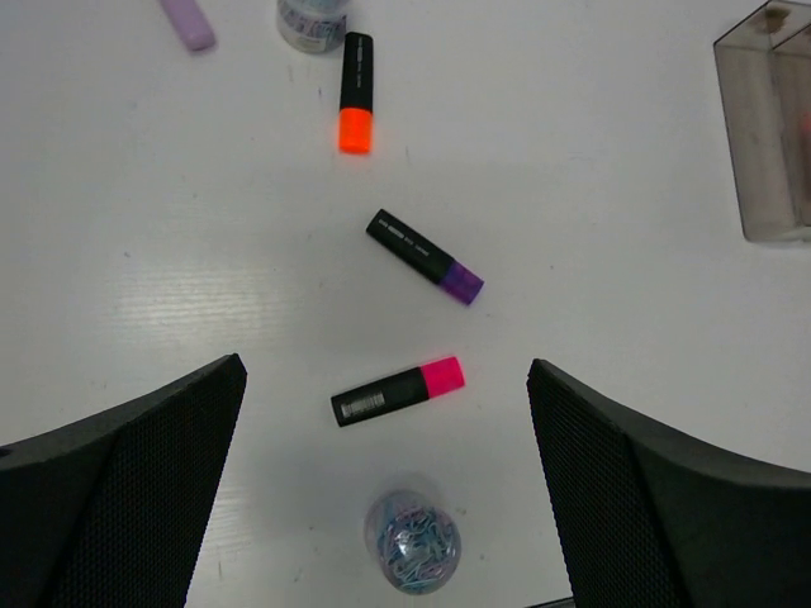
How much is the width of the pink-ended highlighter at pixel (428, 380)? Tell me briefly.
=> It's about 1.0 inches across.
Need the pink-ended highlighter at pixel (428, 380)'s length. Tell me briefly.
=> Around 4.1 inches long.
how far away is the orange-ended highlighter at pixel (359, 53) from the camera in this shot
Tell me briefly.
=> 16.1 inches or so.
